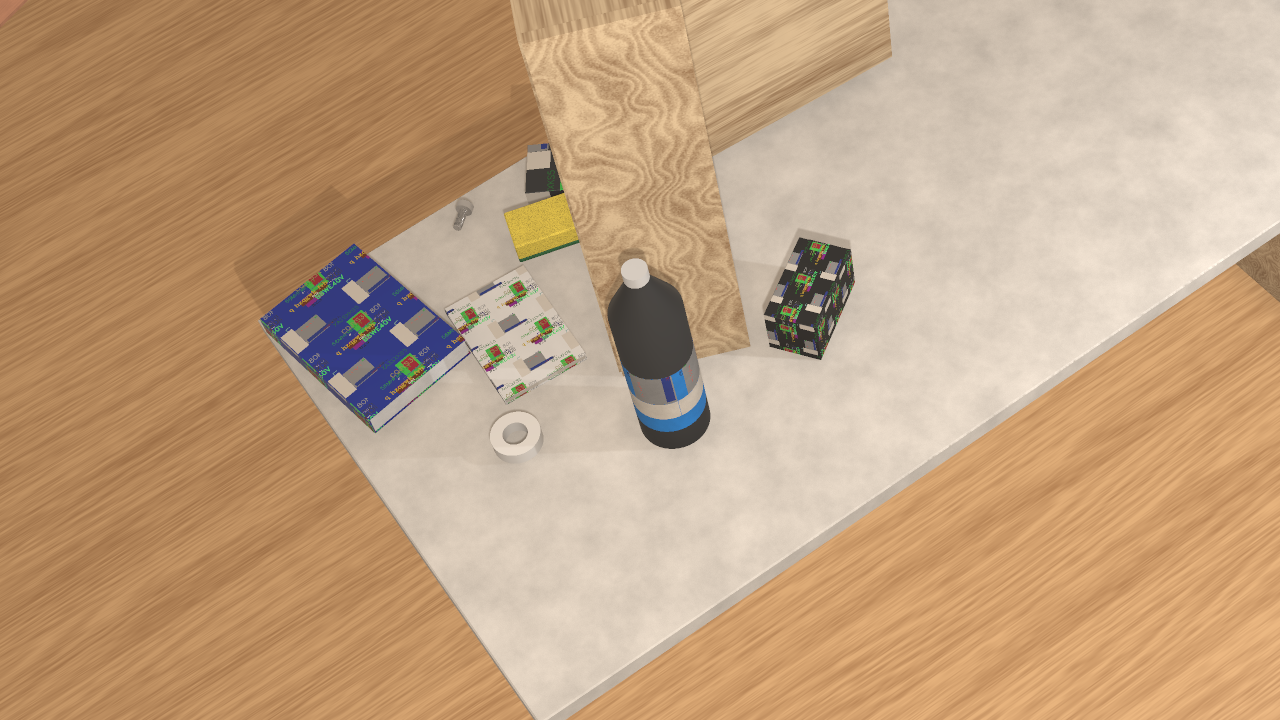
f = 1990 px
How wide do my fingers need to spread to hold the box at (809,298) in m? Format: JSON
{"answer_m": 0.09}
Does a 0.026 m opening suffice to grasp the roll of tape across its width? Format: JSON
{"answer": false}
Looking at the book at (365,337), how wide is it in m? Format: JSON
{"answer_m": 0.17}
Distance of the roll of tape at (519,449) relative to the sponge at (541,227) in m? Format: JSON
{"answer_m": 0.33}
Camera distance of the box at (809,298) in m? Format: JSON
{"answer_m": 2.43}
